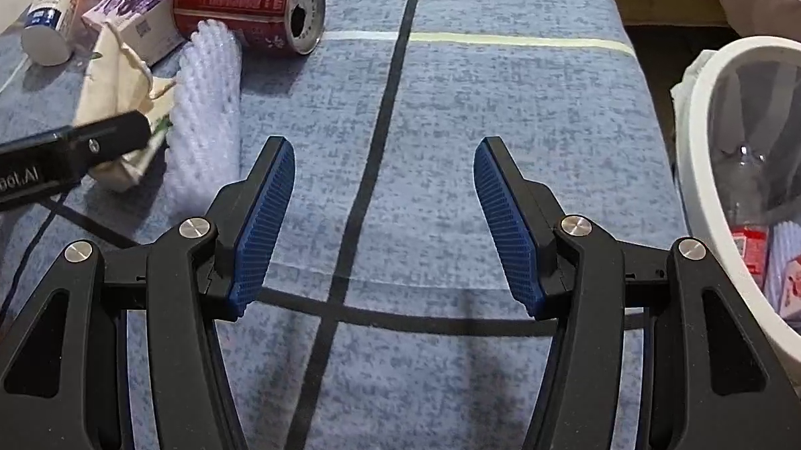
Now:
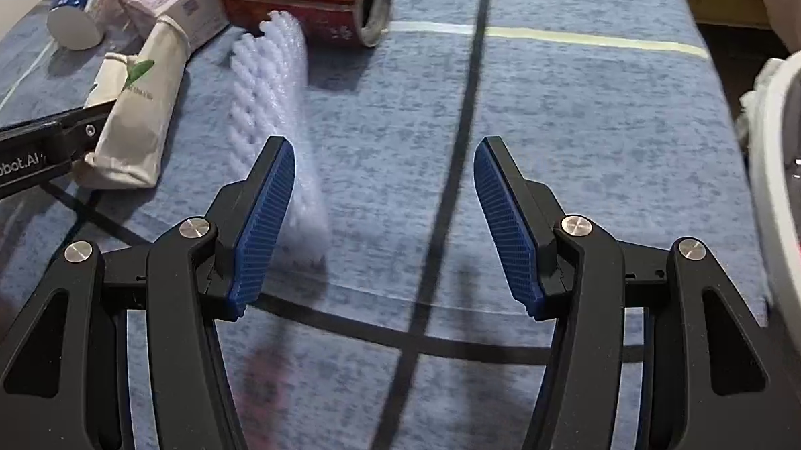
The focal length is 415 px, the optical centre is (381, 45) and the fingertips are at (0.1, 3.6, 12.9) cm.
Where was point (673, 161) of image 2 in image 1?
[586, 148]
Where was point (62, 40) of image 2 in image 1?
[35, 57]
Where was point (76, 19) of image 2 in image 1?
[48, 37]
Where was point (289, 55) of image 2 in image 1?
[227, 62]
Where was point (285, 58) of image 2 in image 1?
[222, 65]
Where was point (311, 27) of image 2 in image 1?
[248, 38]
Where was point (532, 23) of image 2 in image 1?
[453, 27]
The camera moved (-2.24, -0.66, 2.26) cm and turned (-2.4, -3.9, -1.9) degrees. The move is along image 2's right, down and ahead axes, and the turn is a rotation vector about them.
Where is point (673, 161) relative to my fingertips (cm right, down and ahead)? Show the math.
Match in image 1: (586, 148)
Lens distortion: too large to triangulate
Estimated depth ≈ 14.0 cm
Right of the camera ≈ 12.5 cm
Down from the camera ≈ 5.0 cm
Offset = (right, down, depth) - fingertips = (12.5, 5.0, 14.0) - (0.1, 3.6, 12.9) = (12.4, 1.4, 1.1) cm
Is that point where the fingertips would close? no
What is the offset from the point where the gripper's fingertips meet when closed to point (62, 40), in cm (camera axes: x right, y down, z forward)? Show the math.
Match in image 1: (35, 57)
Lens distortion: too large to triangulate
Estimated depth ≈ 24.4 cm
Right of the camera ≈ -23.9 cm
Down from the camera ≈ -0.4 cm
Offset = (right, down, depth) - fingertips = (-23.9, -0.4, 24.4) - (0.1, 3.6, 12.9) = (-24.0, -4.0, 11.5) cm
Is that point where the fingertips would close? no
